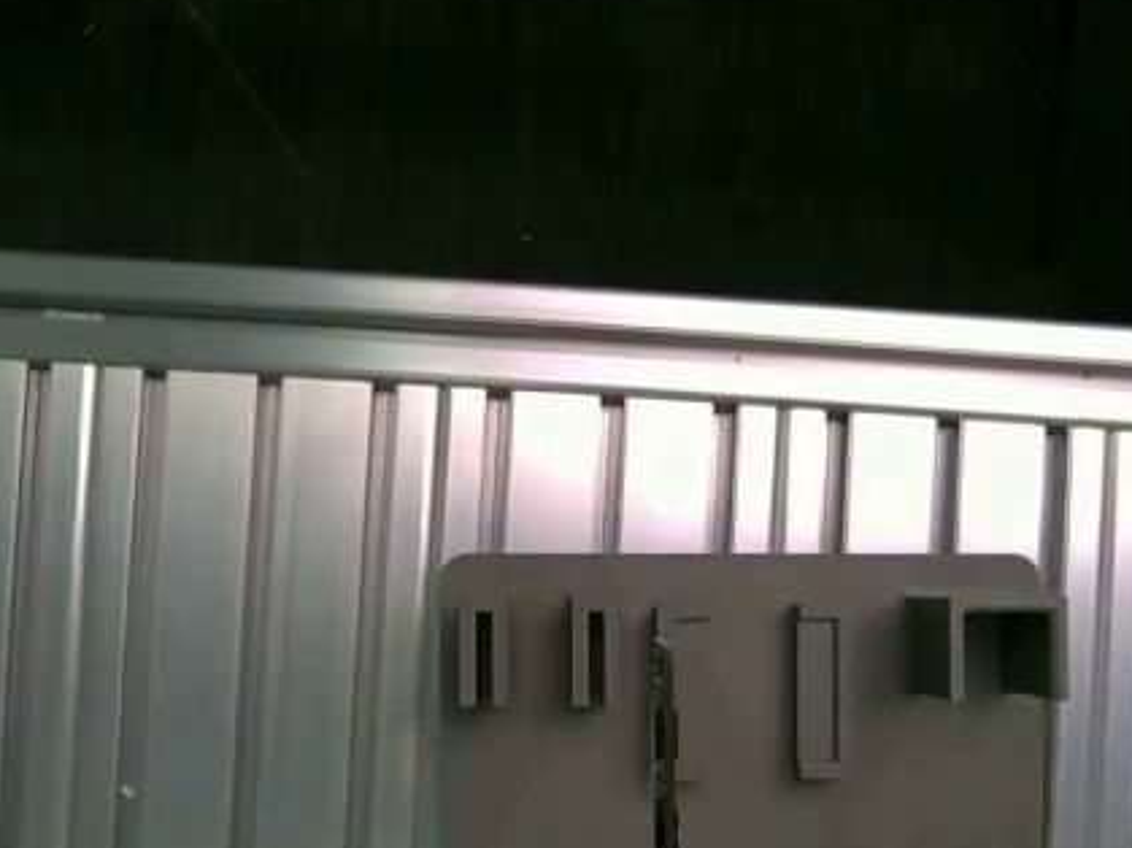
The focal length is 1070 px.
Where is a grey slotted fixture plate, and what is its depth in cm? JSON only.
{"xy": [863, 698], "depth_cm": 36.9}
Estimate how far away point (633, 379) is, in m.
0.373
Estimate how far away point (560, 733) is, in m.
0.364
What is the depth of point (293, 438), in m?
0.368
